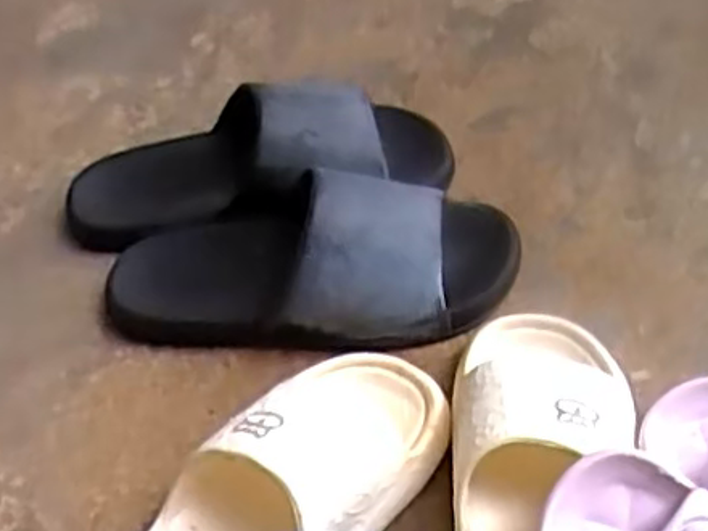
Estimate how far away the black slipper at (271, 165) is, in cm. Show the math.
Opposite edges: (65, 204), (444, 133)
True size parallel to the image plane ≈ 26.7 cm
Size in the image = √((444 - 65)² + (204 - 133)²) = 386 px
Focal length ≈ 970 px
Distance from the camera = focal length × true size / size in the image = 970 × 26.7 / 386 = 67.1 cm
